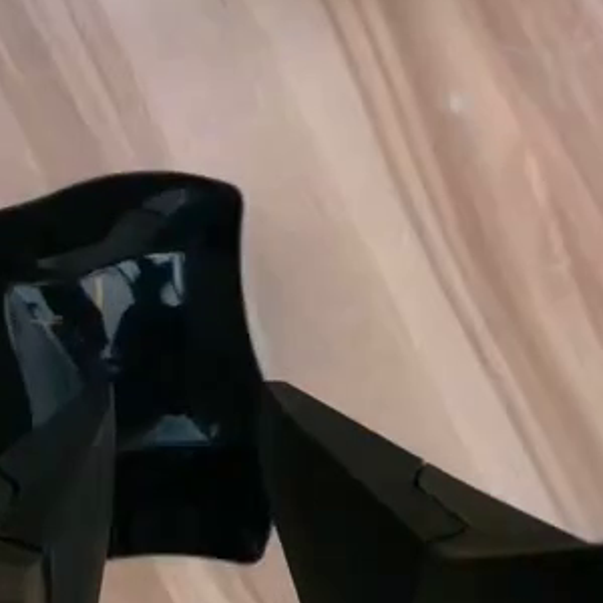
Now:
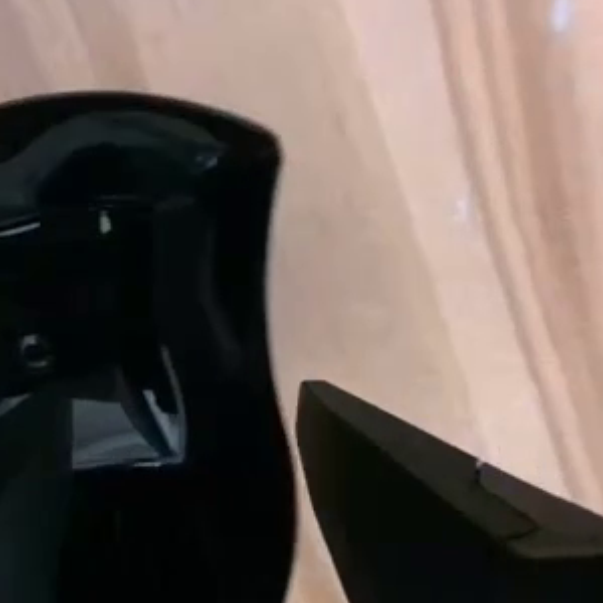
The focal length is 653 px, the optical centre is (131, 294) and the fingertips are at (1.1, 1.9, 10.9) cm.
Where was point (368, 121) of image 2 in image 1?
[329, 185]
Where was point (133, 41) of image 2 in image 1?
[166, 147]
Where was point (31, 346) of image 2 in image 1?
[108, 355]
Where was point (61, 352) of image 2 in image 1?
[127, 359]
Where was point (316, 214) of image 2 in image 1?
[300, 250]
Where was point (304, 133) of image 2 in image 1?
[283, 197]
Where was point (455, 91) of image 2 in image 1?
[389, 159]
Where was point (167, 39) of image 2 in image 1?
[191, 146]
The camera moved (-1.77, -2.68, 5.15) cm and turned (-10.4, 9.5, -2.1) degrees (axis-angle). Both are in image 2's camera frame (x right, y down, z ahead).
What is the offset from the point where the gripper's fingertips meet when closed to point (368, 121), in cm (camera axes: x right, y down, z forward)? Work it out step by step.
In image 1: (329, 185)
Lens distortion: small
Without the rotation = (329, 185) rotated by (10.4, -9.5, 2.1) degrees = (228, 70)
Disparity in x = 228 − 368 = -140 px
Pixels from centre = 228 − 131 = 97 px
Depth = (focal length × move right − pixels from centre × move ahead) / disparity = (653 × (-1.77) − 97 × 5.15) / (-140) = (-1155.81 − 499.55) / (-140) = -1655.36 / (-140) = 11.8 cm
Right of the camera = (x − centre x) × depth / focal length = (368 − 131) × 11.8 / 653 = 4.3 cm
Down from the camera = (y − centre y) × depth / focal length = (121 − 294) × 11.8 / 653 = -3.1 cm
Offset = (right, down, depth) − fingertips = (4.3, -3.1, 11.8) − (1.1, 1.9, 10.9) = (3.2, -5.0, 0.9) cm
Would the fingertips close on that exact spot? no
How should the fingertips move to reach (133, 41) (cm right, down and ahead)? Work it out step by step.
In image 1: (166, 147)
Lens distortion: small
Without the rotation = (166, 147) rotated by (10.4, -9.5, 2.1) degrees = (64, 14)
Disparity in x = 64 − 133 = -69 px
Pixels from centre = 64 − 131 = -67 px
Depth = (focal length × move right − pixels from centre × move ahead) / disparity = (653 × (-1.77) − (-67) × 5.15) / (-69) = (-1155.81 − (-345.05)) / (-69) = -810.76 / (-69) = 11.8 cm
Right of the camera = (x − centre x) × depth / focal length = (133 − 131) × 11.8 / 653 = 0.0 cm
Down from the camera = (y − centre y) × depth / focal length = (41 − 294) × 11.8 / 653 = -4.6 cm
Offset = (right, down, depth) − fingertips = (0.0, -4.6, 11.8) − (1.1, 1.9, 10.9) = (-1.1, -6.5, 0.9) cm
Would the fingertips close on that exact spot? no
